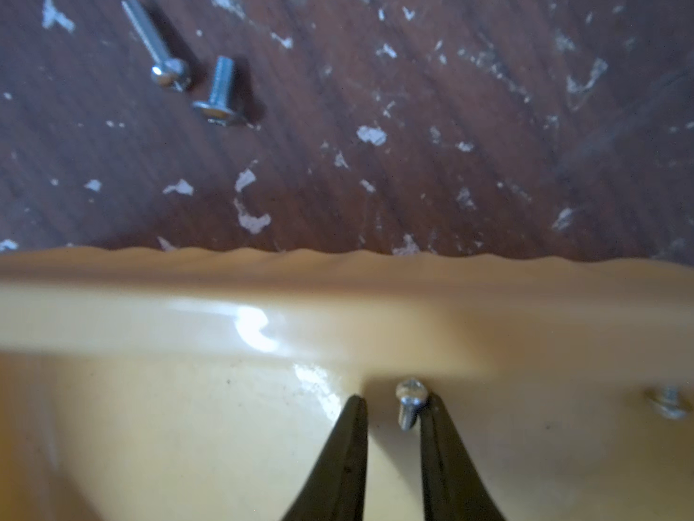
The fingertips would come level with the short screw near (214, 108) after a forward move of 2 centimetres.
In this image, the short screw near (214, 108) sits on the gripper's left.
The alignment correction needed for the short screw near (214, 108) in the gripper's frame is 4 centimetres to the left and 8 centimetres up.
